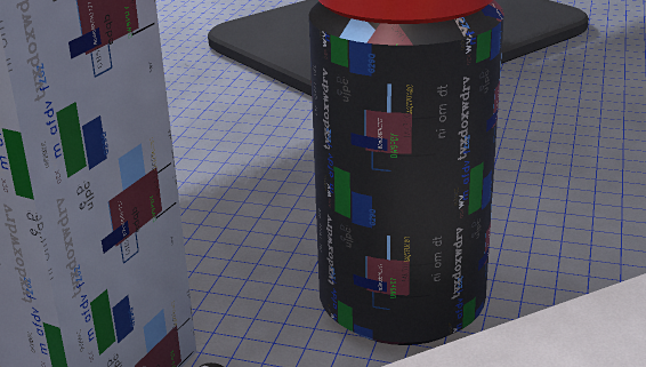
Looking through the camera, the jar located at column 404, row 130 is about 28.8 centimeters away.
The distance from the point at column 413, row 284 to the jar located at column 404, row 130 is 5.8 centimeters.
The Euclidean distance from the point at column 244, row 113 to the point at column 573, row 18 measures 24.2 centimeters.
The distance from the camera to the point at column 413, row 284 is 31.5 centimeters.
